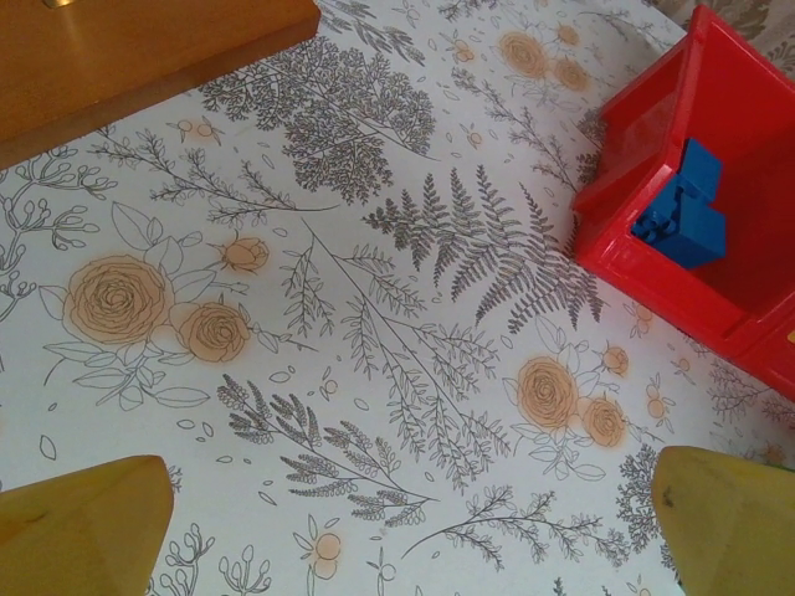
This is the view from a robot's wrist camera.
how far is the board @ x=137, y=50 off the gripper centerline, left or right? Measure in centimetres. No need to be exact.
Left 12 cm.
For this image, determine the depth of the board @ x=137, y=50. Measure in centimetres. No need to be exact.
Approx. 22 cm.
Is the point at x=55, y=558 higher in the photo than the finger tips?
No.
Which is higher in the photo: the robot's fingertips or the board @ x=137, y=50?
The board @ x=137, y=50.
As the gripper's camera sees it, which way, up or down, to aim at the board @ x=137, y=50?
Up.
